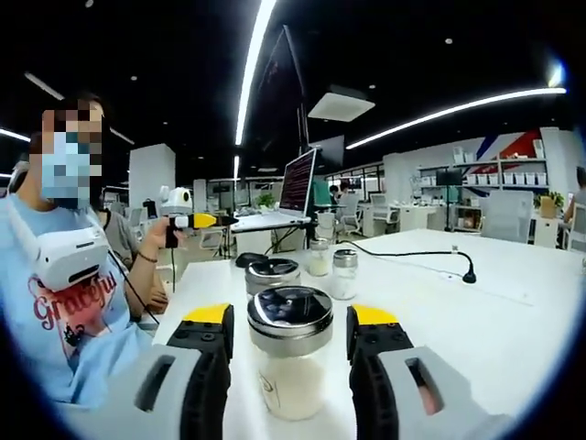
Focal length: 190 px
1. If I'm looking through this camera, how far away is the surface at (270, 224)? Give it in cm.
63.3 cm
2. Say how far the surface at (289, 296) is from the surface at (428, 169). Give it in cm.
539.3 cm
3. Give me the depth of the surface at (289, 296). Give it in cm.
12.0 cm
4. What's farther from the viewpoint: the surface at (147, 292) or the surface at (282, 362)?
the surface at (147, 292)
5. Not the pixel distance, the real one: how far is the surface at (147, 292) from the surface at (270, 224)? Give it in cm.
43.4 cm
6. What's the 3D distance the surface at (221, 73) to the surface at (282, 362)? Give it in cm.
291.7 cm
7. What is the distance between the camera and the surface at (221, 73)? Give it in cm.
193.9 cm
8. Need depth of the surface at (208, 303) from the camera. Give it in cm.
32.2 cm
